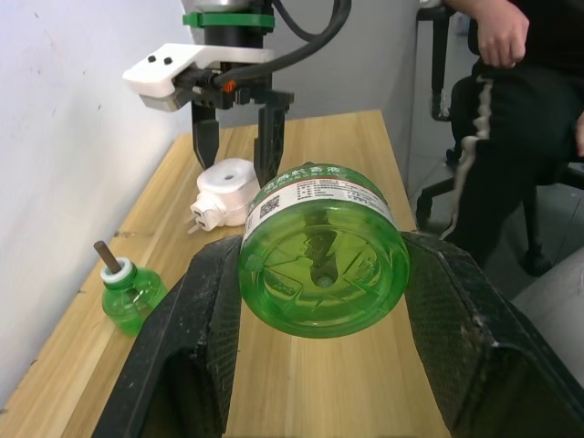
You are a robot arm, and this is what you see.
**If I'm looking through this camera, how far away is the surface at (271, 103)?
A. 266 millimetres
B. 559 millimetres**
A

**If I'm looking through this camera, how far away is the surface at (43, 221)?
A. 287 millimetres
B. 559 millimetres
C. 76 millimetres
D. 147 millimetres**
A

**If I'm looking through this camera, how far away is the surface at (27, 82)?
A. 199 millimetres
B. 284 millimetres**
B

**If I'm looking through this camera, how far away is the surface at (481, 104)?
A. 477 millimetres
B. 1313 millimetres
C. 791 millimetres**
C

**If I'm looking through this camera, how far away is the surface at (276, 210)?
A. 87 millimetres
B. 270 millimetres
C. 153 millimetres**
A

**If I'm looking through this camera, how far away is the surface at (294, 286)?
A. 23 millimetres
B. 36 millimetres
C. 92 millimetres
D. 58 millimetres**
C

